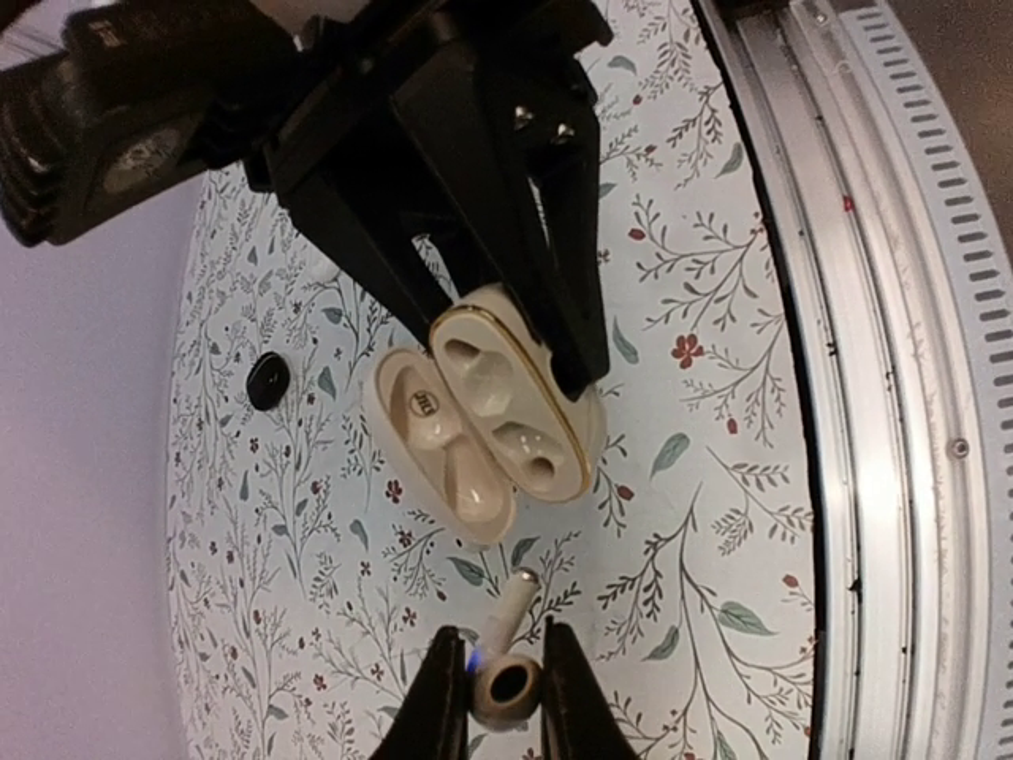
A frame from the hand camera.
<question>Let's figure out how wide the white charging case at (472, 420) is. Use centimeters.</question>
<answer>4.1 cm</answer>
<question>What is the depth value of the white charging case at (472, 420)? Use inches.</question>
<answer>4.9 in</answer>
